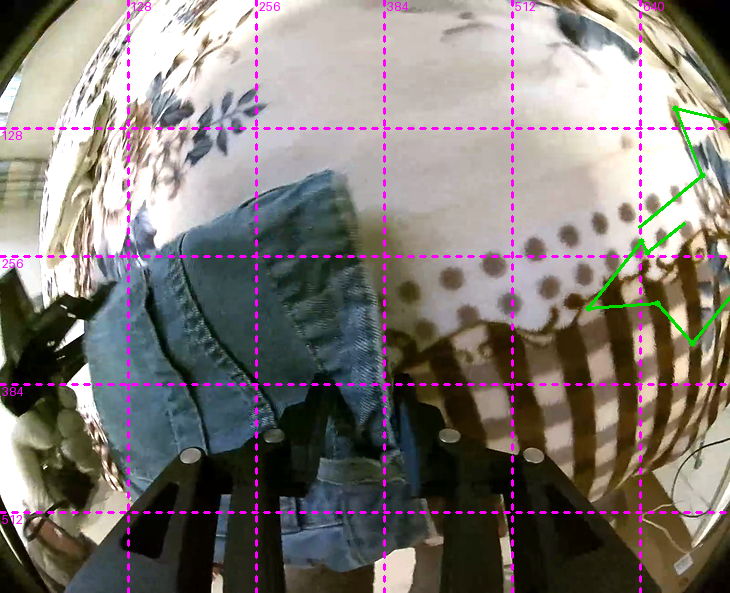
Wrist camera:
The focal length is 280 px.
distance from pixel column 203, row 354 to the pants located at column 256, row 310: 3.8 centimeters
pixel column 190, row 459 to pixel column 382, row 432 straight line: 7.1 centimeters
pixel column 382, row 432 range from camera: 10.2 centimeters
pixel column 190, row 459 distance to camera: 6.3 centimeters
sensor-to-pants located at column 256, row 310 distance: 11.2 centimeters
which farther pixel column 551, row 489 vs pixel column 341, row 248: pixel column 341, row 248
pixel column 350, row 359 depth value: 10.5 centimeters
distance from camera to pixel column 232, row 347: 11.6 centimeters
